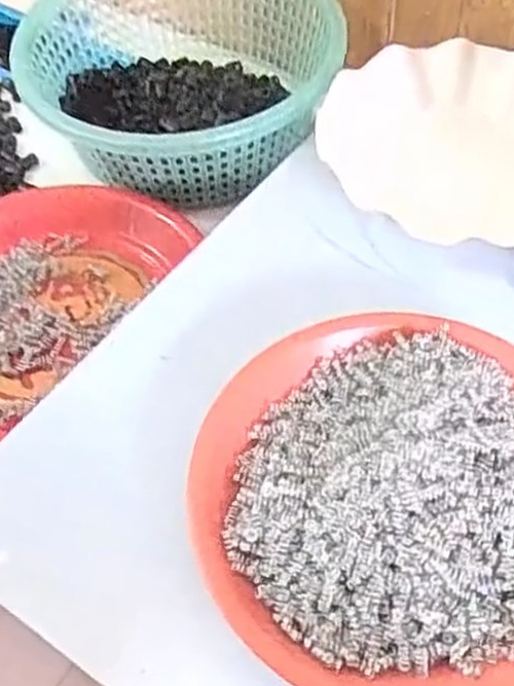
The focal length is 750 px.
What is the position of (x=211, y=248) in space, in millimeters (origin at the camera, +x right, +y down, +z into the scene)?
(-27, -56, 447)

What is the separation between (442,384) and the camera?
1.169ft

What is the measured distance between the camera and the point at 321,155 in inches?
18.66

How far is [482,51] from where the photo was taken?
0.533 m

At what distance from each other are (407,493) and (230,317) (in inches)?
5.90

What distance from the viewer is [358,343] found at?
390 millimetres

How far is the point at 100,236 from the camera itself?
55.1 cm

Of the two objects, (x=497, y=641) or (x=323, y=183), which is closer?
(x=497, y=641)

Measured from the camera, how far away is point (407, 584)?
31.5 cm

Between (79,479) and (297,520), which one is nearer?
(297,520)

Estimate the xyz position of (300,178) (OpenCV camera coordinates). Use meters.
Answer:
(0.027, -0.102, 0.471)

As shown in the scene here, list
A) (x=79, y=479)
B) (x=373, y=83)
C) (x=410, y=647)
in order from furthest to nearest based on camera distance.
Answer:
(x=373, y=83), (x=79, y=479), (x=410, y=647)

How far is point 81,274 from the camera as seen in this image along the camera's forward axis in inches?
21.09

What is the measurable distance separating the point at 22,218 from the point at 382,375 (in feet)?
1.035

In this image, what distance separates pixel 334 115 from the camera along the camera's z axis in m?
0.493

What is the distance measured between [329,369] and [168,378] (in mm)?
88

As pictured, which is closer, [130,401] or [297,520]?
[297,520]

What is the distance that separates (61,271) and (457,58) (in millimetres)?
316

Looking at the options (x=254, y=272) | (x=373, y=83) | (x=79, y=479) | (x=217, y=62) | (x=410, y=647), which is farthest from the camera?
(x=217, y=62)

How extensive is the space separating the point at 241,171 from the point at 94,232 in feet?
0.380

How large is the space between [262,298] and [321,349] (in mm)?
62

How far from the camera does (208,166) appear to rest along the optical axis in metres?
0.523

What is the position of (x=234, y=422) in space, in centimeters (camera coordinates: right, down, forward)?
(-1.1, 3.9, 36.4)
